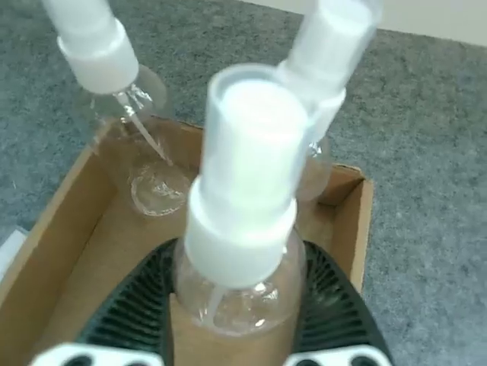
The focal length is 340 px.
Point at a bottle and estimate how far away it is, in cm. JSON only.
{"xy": [125, 102], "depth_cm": 13.2}
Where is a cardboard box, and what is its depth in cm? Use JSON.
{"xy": [88, 239], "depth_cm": 20.1}
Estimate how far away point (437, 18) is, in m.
0.278
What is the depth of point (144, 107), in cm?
13.6
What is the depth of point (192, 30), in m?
0.287
